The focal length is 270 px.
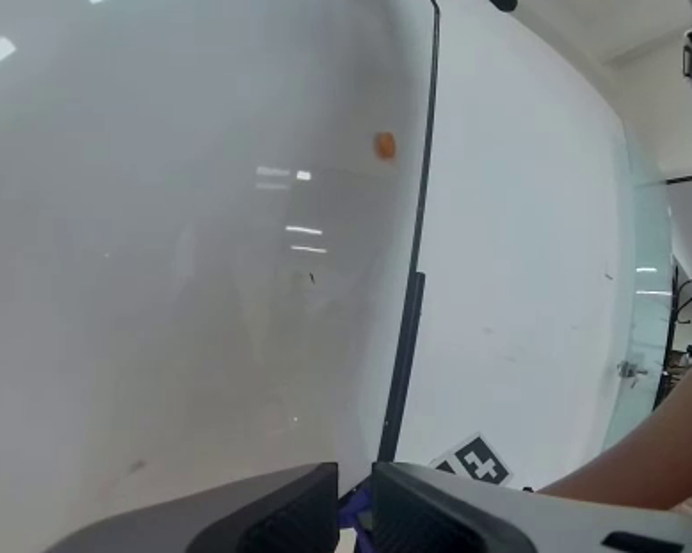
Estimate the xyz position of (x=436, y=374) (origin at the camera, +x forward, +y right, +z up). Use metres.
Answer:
(0.672, 0.249, -0.263)

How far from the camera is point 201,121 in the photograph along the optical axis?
160 mm

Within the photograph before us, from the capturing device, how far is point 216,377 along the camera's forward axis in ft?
0.551

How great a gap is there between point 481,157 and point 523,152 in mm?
223

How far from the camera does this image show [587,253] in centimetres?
89.0

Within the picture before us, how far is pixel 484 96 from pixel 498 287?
0.641 m

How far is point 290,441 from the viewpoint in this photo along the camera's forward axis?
0.220 metres

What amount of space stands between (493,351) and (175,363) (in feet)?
2.712

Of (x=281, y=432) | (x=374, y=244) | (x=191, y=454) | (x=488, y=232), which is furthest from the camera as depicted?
(x=488, y=232)

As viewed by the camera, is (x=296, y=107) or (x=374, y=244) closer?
(x=296, y=107)

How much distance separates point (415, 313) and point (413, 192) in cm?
17.7

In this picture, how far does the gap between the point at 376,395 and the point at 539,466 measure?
1098 mm

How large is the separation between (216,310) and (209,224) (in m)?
0.056

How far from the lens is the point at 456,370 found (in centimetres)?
69.0

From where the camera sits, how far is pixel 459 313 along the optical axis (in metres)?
0.701

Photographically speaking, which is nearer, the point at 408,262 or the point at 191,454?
the point at 191,454

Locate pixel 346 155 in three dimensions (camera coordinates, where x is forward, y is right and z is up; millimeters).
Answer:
(267, -1, 122)

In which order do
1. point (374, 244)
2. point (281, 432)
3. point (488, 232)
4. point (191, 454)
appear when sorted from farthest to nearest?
1. point (488, 232)
2. point (374, 244)
3. point (281, 432)
4. point (191, 454)

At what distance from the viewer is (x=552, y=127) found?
0.875m

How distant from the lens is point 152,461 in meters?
0.126

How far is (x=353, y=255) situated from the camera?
28.2cm

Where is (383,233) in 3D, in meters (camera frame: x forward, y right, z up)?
(0.326, 0.045, 0.052)
